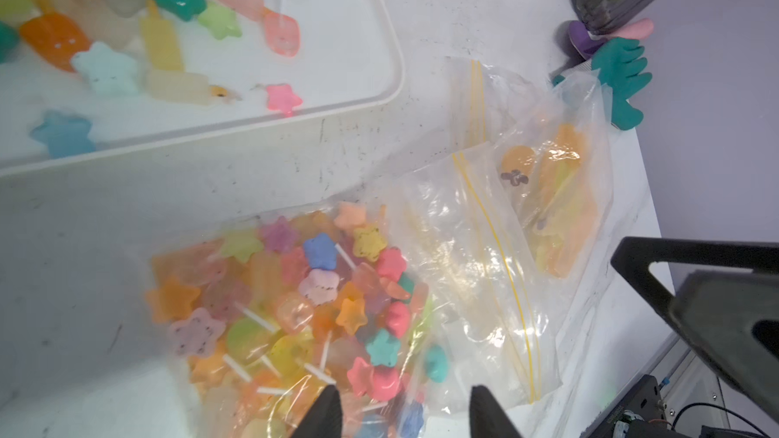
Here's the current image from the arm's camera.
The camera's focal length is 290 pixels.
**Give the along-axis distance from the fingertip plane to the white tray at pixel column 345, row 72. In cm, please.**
about 18.0 centimetres

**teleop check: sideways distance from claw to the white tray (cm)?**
left: 4.7 centimetres

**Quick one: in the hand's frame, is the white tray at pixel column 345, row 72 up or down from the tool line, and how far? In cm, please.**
up: 9.2 centimetres

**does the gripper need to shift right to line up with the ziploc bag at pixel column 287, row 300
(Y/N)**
N

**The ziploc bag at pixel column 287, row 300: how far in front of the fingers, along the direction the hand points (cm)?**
about 7.9 centimetres

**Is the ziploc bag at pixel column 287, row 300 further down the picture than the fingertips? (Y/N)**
N

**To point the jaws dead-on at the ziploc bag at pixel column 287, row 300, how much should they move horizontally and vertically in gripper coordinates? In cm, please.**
left: 7.4 centimetres; down: 2.4 centimetres

